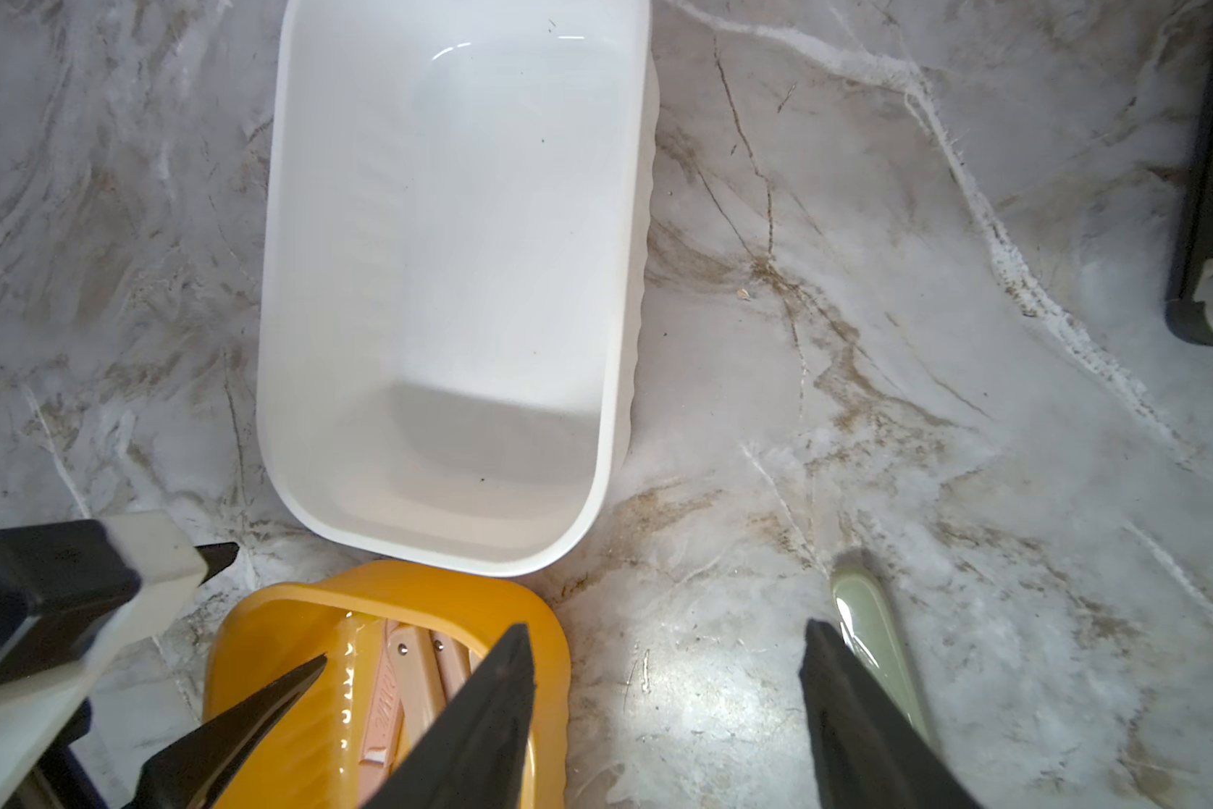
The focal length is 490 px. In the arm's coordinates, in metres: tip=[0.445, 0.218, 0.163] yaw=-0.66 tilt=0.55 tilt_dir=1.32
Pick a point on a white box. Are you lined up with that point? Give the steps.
White box: pixel (436, 554)
Where the gripper would land: (744, 497)
Offset right in the picture ≈ -0.117 m
Offset up in the picture ≈ -0.014 m
Picture right, in the arm's axes = (cos(yaw), sin(yaw)) = (cos(-0.66), sin(-0.66)) = (0.790, -0.613)
Picture up, in the arm's axes = (-sin(yaw), cos(yaw)) = (0.613, 0.790)
Move = offset right × picture right + offset up × picture up = -0.117 × (0.790, -0.613) + (-0.014) × (0.613, 0.790) = (-0.101, 0.061) m
Goal = tip + move = (0.445, 0.218) + (-0.101, 0.061) = (0.344, 0.279) m
Distance to move = √((-0.101)² + 0.061²) = 0.118 m
Lined up (within 0.02 m)? 0.118 ≥ 0.02, so no
